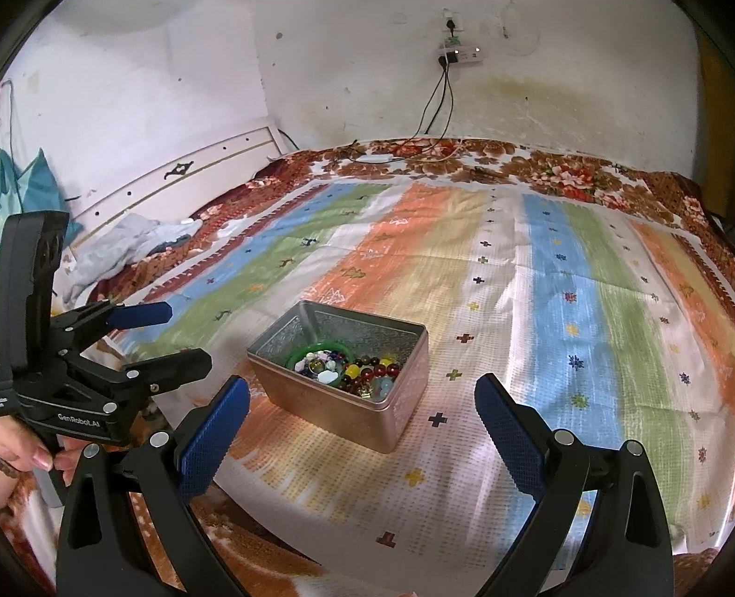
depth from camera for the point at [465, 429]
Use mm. Maybe 213 millimeters.
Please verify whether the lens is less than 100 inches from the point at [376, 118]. yes
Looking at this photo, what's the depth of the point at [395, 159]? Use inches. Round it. Estimated at 40 inches.
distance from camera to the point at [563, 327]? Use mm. It's 299 millimeters away.
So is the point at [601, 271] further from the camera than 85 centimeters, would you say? no
